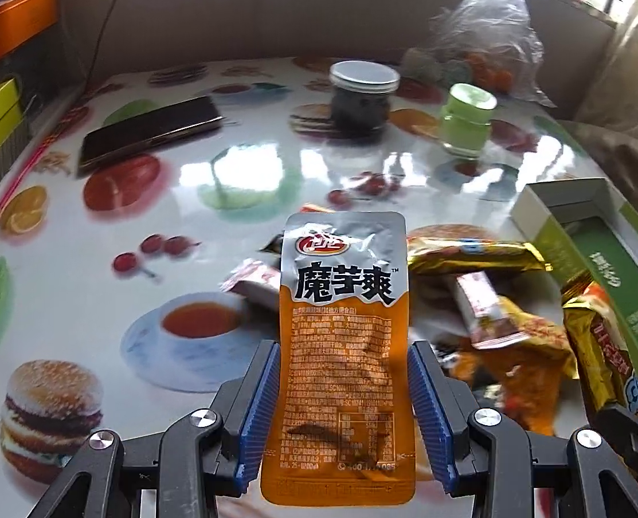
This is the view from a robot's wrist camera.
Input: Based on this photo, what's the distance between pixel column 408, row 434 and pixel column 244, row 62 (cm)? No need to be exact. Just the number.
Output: 54
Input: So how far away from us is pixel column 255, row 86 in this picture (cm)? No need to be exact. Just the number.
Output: 41
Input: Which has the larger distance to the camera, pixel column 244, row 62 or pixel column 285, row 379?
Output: pixel column 244, row 62
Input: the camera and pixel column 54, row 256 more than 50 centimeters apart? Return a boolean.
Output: false
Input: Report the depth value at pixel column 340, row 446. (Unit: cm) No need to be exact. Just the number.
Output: 11
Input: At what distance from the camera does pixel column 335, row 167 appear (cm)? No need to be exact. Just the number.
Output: 31
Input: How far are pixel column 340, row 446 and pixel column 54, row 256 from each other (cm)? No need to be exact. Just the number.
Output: 26
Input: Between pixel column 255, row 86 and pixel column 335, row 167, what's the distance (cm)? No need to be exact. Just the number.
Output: 20
